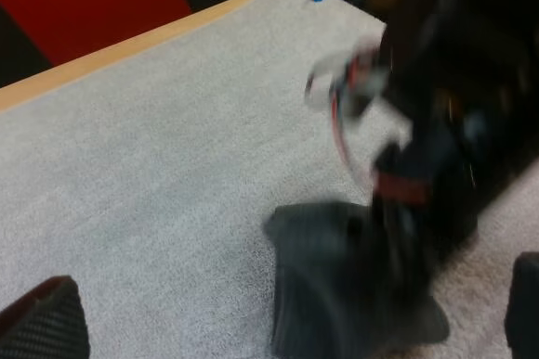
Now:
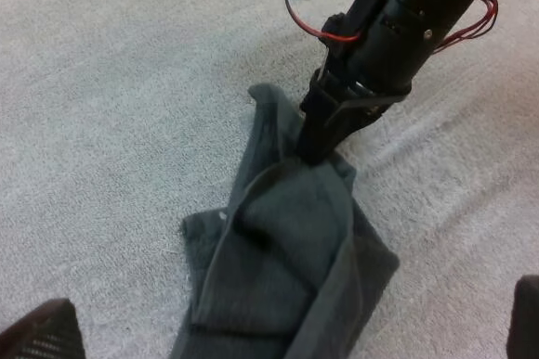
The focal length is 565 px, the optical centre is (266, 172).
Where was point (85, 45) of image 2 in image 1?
[123, 187]
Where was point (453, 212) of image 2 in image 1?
[485, 333]
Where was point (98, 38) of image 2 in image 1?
[135, 180]
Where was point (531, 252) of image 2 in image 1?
out of view
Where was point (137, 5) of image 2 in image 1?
[169, 146]
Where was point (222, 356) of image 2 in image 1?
out of view
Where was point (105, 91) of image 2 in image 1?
[142, 229]
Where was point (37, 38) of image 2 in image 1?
[80, 184]
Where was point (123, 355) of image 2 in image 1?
out of view
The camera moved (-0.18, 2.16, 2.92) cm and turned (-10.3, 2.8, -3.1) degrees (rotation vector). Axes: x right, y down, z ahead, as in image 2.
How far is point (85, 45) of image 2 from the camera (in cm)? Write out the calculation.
Match in image 1: (123, 187)
Lens distortion: small
With the camera's turn undone = (123, 187) rotated by (10.3, -2.8, 3.1) degrees = (93, 75)
Disparity in y = 75 − 45 = 30 px
Pixels from centre = 75 − 172 = -97 px
Depth = (focal length × move down − pixels from centre × move ahead) / disparity = (565 × 2.16 − (-97) × 2.92) / 30 = (1220.4 − (-283.24)) / 30 = 1503.64 / 30 = 50.1 cm
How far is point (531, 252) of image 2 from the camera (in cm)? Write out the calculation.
Match in image 1: out of view, so can't triangulate
Depth by eye ≈ 45.4 cm
